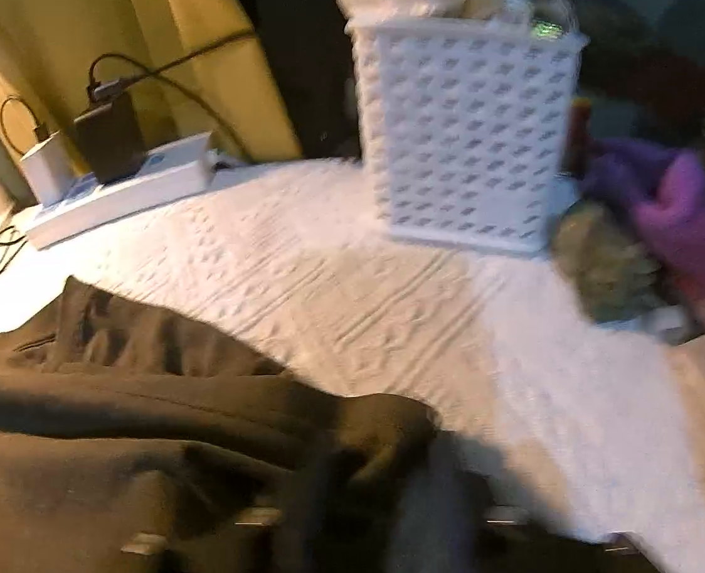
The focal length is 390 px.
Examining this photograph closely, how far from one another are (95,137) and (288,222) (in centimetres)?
17.9

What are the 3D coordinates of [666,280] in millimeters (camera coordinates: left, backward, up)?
(-149, -141, 9)

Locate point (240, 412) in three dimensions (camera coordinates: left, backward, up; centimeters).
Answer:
(3.7, -11.7, -4.0)

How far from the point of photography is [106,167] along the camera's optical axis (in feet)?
0.827

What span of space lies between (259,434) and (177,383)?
37mm

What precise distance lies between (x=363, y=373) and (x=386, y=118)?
109 mm

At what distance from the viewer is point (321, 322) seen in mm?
169

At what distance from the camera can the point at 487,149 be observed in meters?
0.154

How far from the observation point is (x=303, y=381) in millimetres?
148

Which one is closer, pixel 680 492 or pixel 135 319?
pixel 680 492

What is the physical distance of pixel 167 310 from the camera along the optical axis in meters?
0.174

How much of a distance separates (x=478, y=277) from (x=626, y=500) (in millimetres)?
119

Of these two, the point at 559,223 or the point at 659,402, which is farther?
the point at 559,223

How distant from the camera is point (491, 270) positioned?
18.0cm

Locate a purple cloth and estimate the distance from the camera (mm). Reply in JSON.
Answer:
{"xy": [700, 236], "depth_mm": 118}

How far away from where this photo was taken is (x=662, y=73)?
0.826 ft

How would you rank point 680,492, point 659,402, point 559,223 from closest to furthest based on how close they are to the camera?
point 680,492
point 659,402
point 559,223

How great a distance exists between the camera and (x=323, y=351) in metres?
0.157
